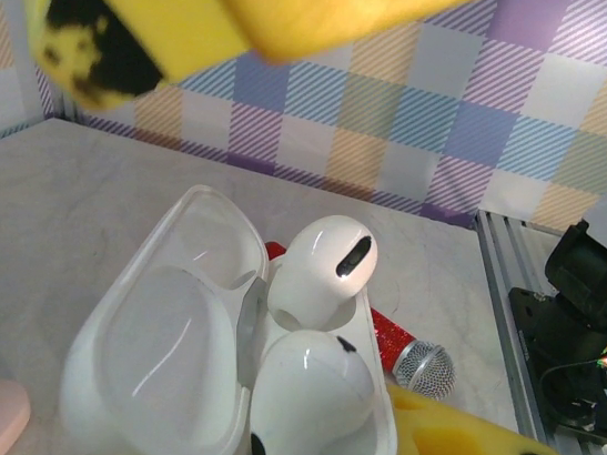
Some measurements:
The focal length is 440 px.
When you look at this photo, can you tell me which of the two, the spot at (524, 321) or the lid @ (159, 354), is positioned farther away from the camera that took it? The more distant is the spot at (524, 321).
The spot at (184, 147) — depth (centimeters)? Its depth is about 79.0 cm.
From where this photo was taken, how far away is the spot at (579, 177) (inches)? Approximately 26.2 in.
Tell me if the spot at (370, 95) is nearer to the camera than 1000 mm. Yes
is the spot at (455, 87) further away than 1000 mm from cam No
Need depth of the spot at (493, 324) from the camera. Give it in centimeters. The spot at (493, 324) sits about 48.0 cm away.
